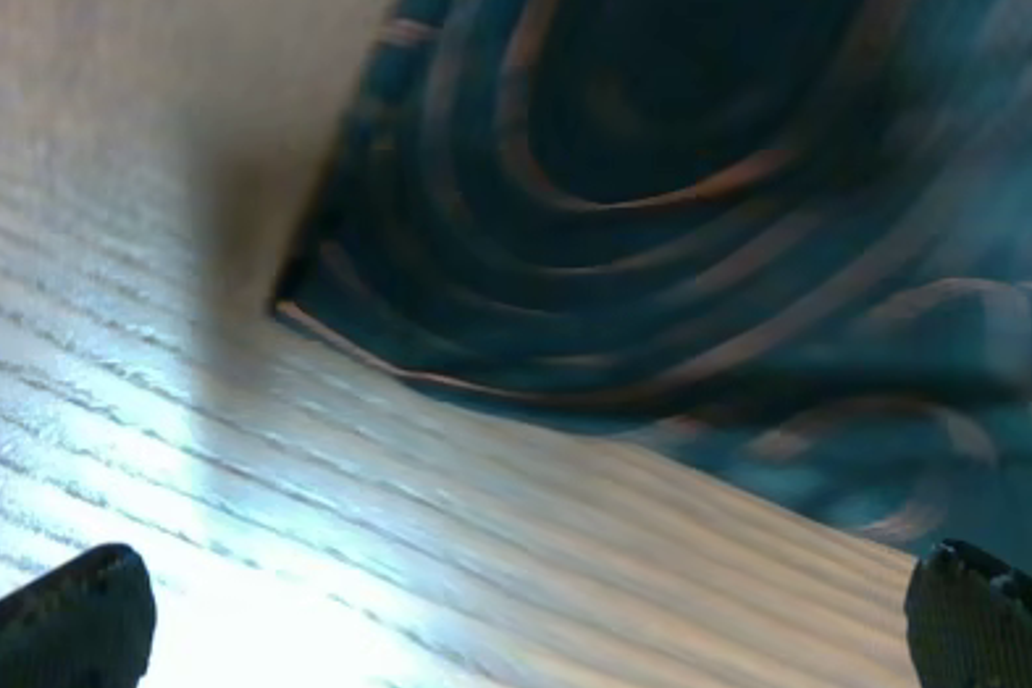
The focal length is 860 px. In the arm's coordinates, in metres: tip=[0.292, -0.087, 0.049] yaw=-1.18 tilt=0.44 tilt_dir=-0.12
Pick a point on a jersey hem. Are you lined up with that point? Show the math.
Jersey hem: at (791, 156)
Where the gripper would land: (451, 444)
Gap right in the image ~ 0.066 m
Gap up in the image ~ 0.054 m
Image right, in the arm's axes = (cos(yaw), sin(yaw)) = (cos(-1.18), sin(-1.18)) = (0.381, -0.925)
Image up, in the arm's axes = (-sin(yaw), cos(yaw)) = (0.925, 0.381)
Move = gap right * image right + gap up * image up = 0.066 * (0.381, -0.925) + 0.054 * (0.925, 0.381) = (0.075, -0.040) m
Goal = tip + move = (0.292, -0.087) + (0.075, -0.040) = (0.367, -0.127) m
Distance to move = sqrt(0.075**2 + (-0.040)**2) = 0.085 m
Lined up (within 0.02 m)? 0.085 >= 0.02, so no
